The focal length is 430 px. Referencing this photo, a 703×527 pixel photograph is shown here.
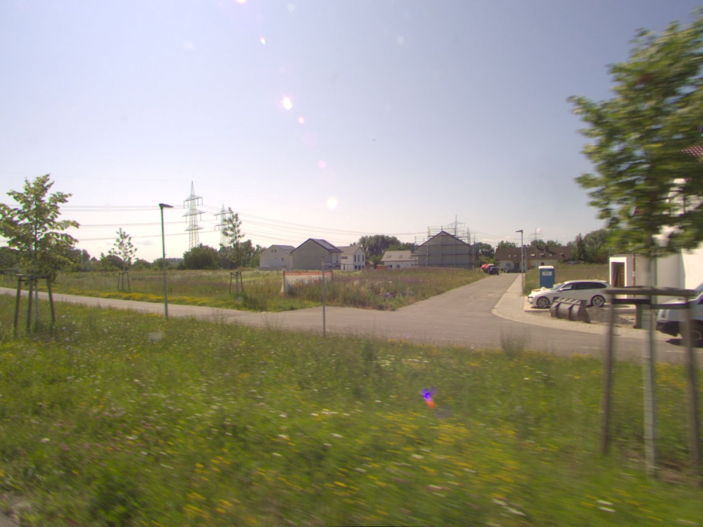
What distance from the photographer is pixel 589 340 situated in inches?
554

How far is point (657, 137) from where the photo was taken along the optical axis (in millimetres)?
3689

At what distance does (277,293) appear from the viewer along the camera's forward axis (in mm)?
29287

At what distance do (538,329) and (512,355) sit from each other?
23.8 ft

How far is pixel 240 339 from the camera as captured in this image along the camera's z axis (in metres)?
10.5

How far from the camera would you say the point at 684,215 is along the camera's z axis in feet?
12.5

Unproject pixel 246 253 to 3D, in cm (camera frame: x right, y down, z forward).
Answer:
(-682, -64, 2856)

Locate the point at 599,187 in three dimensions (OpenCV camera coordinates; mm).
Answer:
(2711, -797, 4596)

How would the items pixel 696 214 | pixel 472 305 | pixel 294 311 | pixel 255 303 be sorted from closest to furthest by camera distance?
1. pixel 696 214
2. pixel 294 311
3. pixel 255 303
4. pixel 472 305

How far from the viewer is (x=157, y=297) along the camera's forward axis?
28.9 meters

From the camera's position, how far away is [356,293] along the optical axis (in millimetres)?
26727

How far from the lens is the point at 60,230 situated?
12736 millimetres

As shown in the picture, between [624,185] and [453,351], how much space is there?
6945 millimetres

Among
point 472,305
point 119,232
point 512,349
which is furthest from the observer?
point 119,232

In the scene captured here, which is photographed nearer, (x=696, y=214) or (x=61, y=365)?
(x=696, y=214)

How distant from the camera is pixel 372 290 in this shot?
94.9 ft

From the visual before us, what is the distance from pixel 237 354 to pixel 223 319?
27.7 ft

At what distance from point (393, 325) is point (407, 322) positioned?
1015mm

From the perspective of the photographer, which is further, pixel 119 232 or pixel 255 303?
pixel 119 232

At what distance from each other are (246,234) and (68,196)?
51.3 feet

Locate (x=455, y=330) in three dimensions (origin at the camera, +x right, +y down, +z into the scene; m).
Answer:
(3.98, 2.49, 16.24)

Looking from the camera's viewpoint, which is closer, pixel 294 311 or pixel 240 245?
pixel 294 311

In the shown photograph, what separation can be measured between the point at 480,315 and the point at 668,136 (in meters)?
19.4
